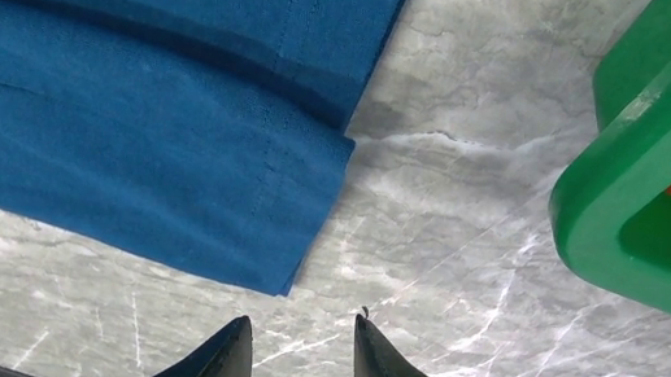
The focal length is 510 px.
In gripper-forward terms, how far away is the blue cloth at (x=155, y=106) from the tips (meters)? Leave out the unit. 0.068
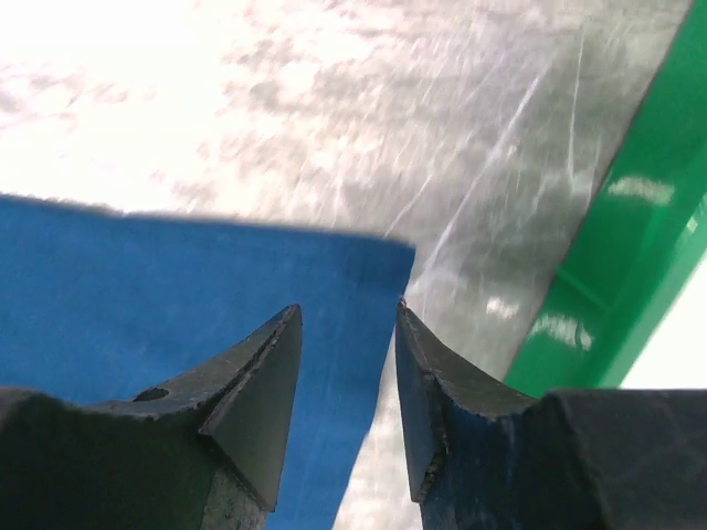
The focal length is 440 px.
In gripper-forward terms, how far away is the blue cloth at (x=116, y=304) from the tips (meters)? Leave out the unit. 0.020
